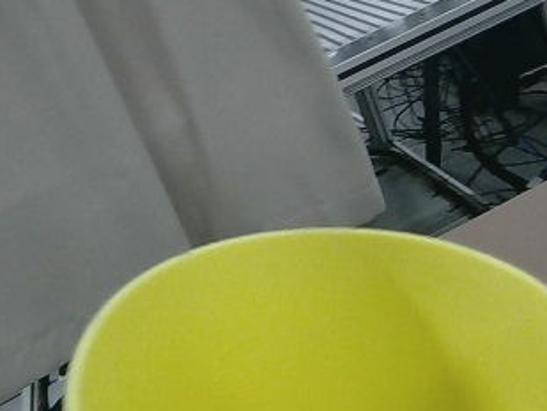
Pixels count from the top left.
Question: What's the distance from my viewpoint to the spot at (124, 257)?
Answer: The spot at (124, 257) is at a depth of 1.084 m.

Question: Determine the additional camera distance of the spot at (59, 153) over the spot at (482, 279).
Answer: The camera's distance to the spot at (59, 153) is greater than its distance to the spot at (482, 279) by 0.886 m.

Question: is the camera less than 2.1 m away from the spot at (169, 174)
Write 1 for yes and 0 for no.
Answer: 1

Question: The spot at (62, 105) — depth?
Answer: The spot at (62, 105) appears at a camera distance of 0.995 m.

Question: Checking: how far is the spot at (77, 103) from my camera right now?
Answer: As far as I can tell, the spot at (77, 103) is 0.985 m from the camera.

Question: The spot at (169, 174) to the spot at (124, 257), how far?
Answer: The vector from the spot at (169, 174) to the spot at (124, 257) has a length of 0.123 m.

